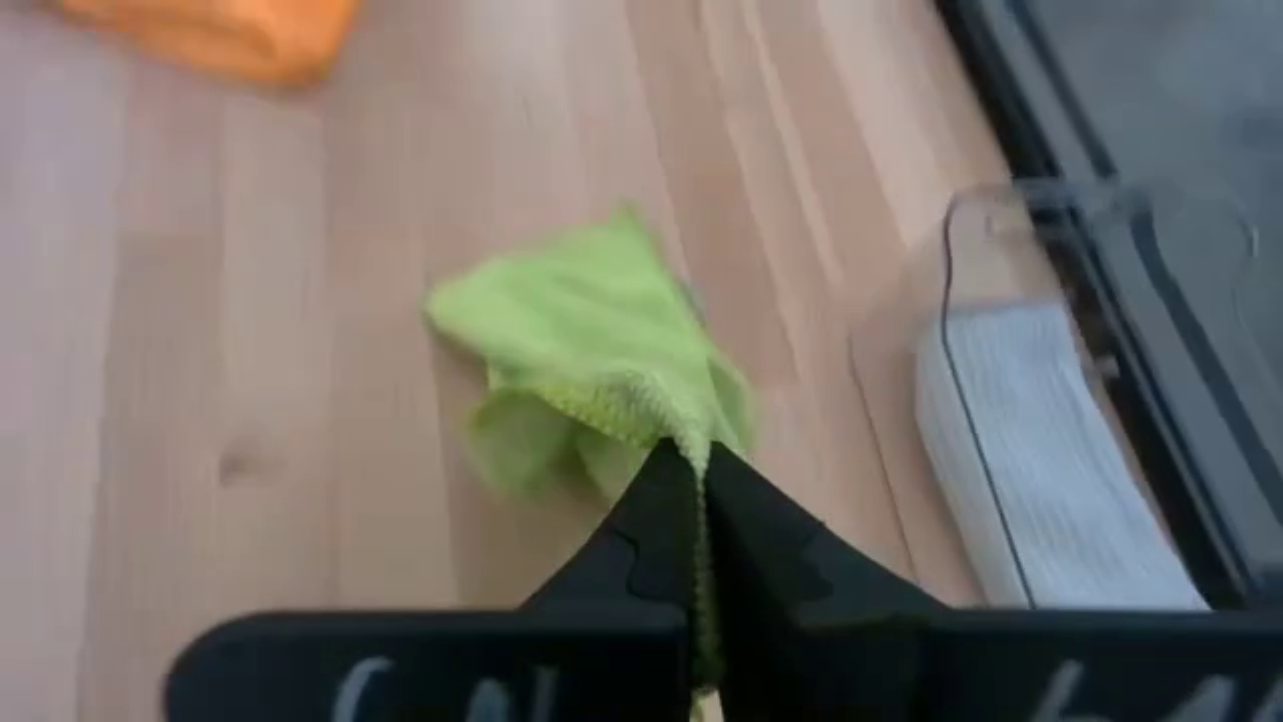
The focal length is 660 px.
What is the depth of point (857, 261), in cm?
37.7
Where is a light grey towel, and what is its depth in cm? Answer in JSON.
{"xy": [1097, 558], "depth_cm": 31.2}
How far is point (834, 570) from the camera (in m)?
0.065
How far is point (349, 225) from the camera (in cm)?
33.5
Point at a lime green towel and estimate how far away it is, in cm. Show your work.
Pixel: (554, 343)
Edge pixels: (473, 415), (702, 329)
Span in the image = √((702 − 473)² + (415 − 329)²) = 245 px
Actual span ≈ 12.0 cm
Depth = focal length × actual span / span in the image = 660 × 12.0 / 245 = 32.3 cm
